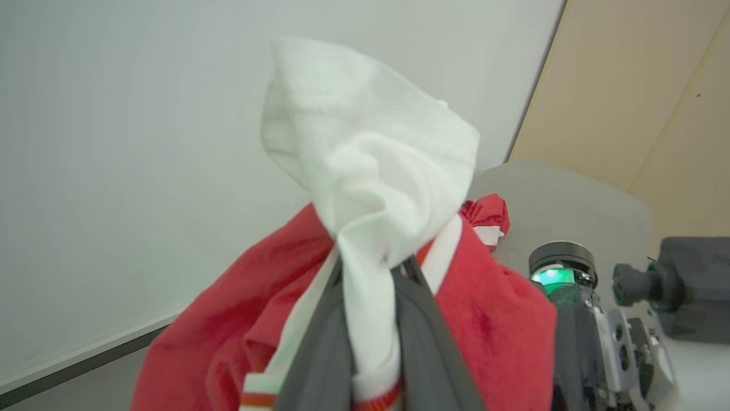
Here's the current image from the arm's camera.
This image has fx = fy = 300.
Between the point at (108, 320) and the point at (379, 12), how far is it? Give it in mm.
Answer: 918 mm
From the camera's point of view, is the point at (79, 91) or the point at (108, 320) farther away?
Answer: the point at (108, 320)
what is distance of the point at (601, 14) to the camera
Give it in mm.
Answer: 1093 mm
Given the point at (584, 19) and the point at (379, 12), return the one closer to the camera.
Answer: the point at (379, 12)
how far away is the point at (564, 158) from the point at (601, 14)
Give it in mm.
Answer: 567 mm
